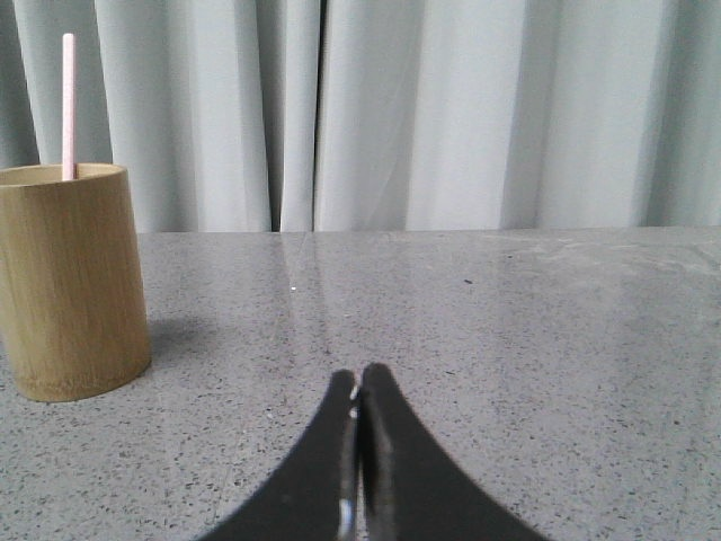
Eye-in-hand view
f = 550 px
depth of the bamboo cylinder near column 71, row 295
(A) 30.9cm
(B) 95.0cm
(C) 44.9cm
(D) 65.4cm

A

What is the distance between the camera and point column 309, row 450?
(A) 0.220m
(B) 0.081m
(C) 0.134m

B

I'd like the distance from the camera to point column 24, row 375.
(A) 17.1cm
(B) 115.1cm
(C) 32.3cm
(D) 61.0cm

C

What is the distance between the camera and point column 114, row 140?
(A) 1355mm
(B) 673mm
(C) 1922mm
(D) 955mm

B

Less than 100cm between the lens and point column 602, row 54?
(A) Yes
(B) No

A

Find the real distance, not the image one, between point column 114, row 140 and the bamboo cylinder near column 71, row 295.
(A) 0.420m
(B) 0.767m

A

